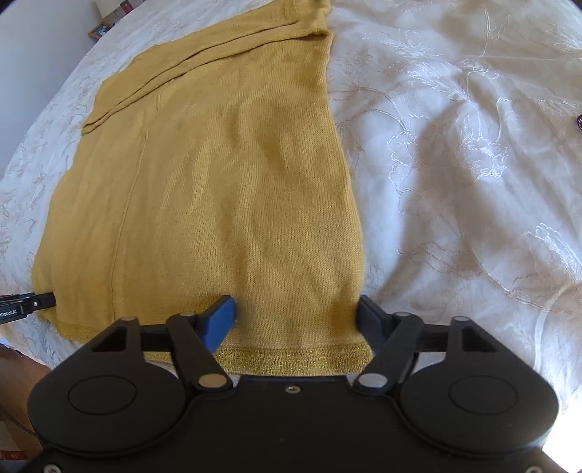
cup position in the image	Not in this picture
